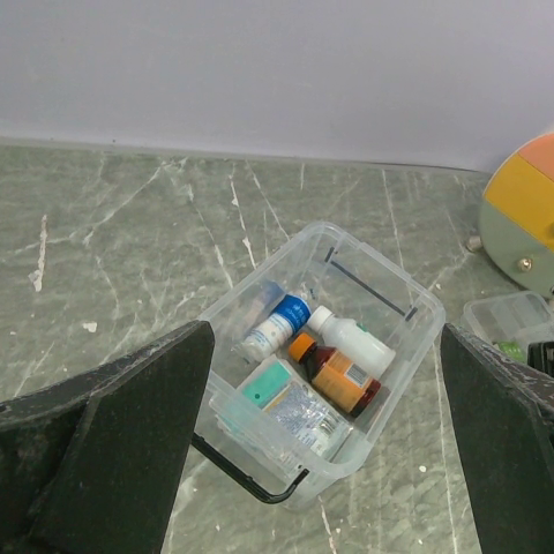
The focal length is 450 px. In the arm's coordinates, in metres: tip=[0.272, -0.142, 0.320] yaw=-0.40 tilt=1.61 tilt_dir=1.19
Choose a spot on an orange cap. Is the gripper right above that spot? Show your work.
Orange cap: pixel (304, 341)
Spot straight below the gripper: (214, 543)
Offset right in the picture ≈ 0.050 m
Offset up in the picture ≈ 0.185 m
Picture right, in the arm's axes = (cos(yaw), sin(yaw)) = (cos(-0.40), sin(-0.40)) = (0.921, -0.389)
Picture up, in the arm's axes = (-sin(yaw), cos(yaw)) = (0.389, 0.921)
Move = offset right × picture right + offset up × picture up = 0.050 × (0.921, -0.389) + 0.185 × (0.389, 0.921) = (0.118, 0.151) m
New position = tip + move = (0.272, -0.142) + (0.118, 0.151) = (0.390, 0.009) m
Length of the move = √(0.118² + 0.151²) = 0.192 m
Lined up (within 0.02 m)? 0.192 ≥ 0.02, so no
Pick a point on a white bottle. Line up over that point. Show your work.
White bottle: pixel (342, 334)
Spot straight below the gripper: (214, 543)
Offset right in the picture ≈ 0.089 m
Offset up in the picture ≈ 0.200 m
Picture right, in the arm's axes = (cos(yaw), sin(yaw)) = (cos(-0.40), sin(-0.40)) = (0.921, -0.389)
Picture up, in the arm's axes = (-sin(yaw), cos(yaw)) = (0.389, 0.921)
Move = offset right × picture right + offset up × picture up = 0.089 × (0.921, -0.389) + 0.200 × (0.389, 0.921) = (0.160, 0.150) m
New position = tip + move = (0.272, -0.142) + (0.160, 0.150) = (0.432, 0.008) m
Length of the move = √(0.160² + 0.150²) = 0.219 m
Lined up to begin with (within 0.02 m)? 0.219 ≥ 0.02, so no
